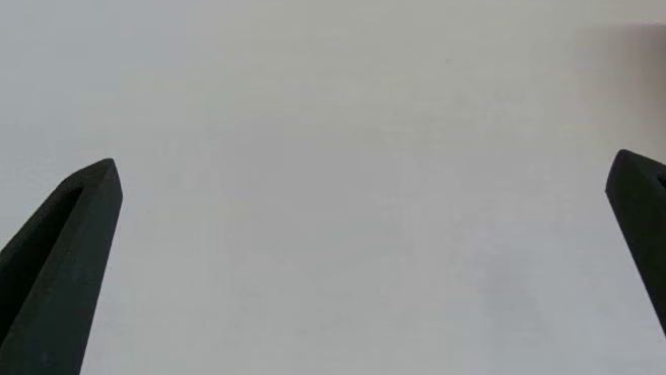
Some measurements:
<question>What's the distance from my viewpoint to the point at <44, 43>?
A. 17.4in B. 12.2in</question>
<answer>A</answer>
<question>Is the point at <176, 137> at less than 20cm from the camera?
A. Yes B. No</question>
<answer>B</answer>
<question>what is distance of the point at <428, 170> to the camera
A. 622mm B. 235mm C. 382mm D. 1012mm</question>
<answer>C</answer>
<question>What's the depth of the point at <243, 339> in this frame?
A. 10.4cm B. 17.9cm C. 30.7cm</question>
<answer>C</answer>
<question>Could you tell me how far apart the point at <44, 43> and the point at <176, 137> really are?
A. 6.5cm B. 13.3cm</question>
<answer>B</answer>
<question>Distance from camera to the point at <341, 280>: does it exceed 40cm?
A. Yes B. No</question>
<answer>B</answer>
